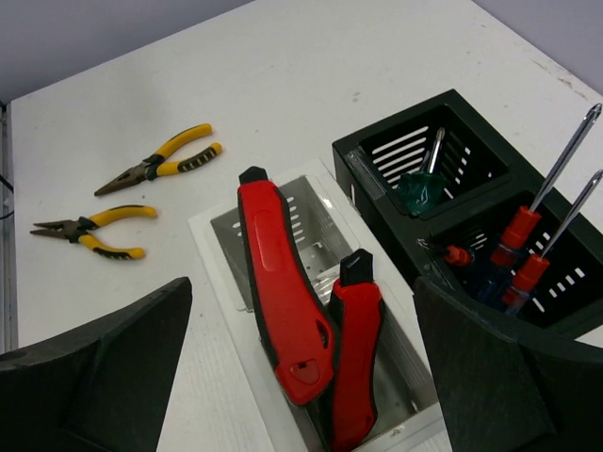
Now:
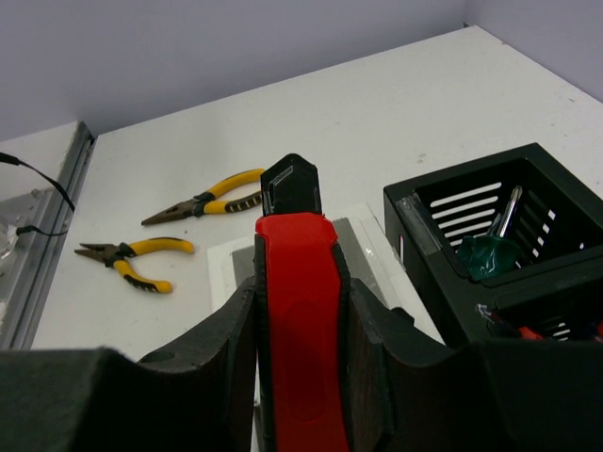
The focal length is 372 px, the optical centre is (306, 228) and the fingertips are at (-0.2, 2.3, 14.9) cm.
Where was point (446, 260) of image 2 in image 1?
[390, 202]
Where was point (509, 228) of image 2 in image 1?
[436, 163]
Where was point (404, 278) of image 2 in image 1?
[359, 221]
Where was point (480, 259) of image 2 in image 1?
[415, 194]
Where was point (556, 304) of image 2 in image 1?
[472, 224]
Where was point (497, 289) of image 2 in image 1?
[430, 221]
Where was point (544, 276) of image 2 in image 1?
[462, 206]
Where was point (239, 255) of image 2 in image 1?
[218, 222]
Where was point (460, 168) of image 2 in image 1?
[394, 118]
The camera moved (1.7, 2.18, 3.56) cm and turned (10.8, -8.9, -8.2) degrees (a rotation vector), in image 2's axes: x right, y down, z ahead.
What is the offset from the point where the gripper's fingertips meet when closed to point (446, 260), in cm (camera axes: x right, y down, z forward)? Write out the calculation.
Match in image 1: (390, 202)
Lens distortion: small
With the camera's turn undone = (390, 202) rotated by (-10.8, 8.9, 8.2) degrees = (452, 290)
Shift in y = 290 − 260 = 30 px
Pixels from centre = 290 − 228 = 62 px
Depth = (focal length × move down − pixels from centre × move ahead) ÷ shift = (372 × 2.18 − 62 × 3.56) ÷ 30 = (810.96 − 220.72) ÷ 30 = 590.24 ÷ 30 = 19.7 cm
Right of the camera = (x − centre x) × depth ÷ focal length = (446 − 306) × 19.7 ÷ 372 = 7.4 cm
Down from the camera = (y − centre y) × depth ÷ focal length = (260 − 228) × 19.7 ÷ 372 = 1.7 cm
From the fingertips = (right, down, depth) − fingertips = (7.4, 1.7, 19.7) − (-0.2, 2.3, 14.9) = (7.6, -0.6, 4.8) cm
Between the fingers? no
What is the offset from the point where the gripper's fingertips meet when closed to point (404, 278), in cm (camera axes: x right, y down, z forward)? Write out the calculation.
Match in image 1: (359, 221)
Lens distortion: small
With the camera's turn undone = (359, 221) rotated by (-10.8, 8.9, 8.2) degrees = (416, 305)
Shift in y = 305 − 278 = 27 px
Pixels from centre = 305 − 228 = 77 px
Depth = (focal length × move down − pixels from centre × move ahead) ÷ shift = (372 × 2.18 − 77 × 3.56) ÷ 27 = (810.96 − 274.12) ÷ 27 = 536.84 ÷ 27 = 19.9 cm
Right of the camera = (x − centre x) × depth ÷ focal length = (404 − 306) × 19.9 ÷ 372 = 5.2 cm
Down from the camera = (y − centre y) × depth ÷ focal length = (278 − 228) × 19.9 ÷ 372 = 2.7 cm
From the fingertips = (right, down, depth) − fingertips = (5.2, 2.7, 19.9) − (-0.2, 2.3, 14.9) = (5.4, 0.4, 5.0) cm
Between the fingers? no
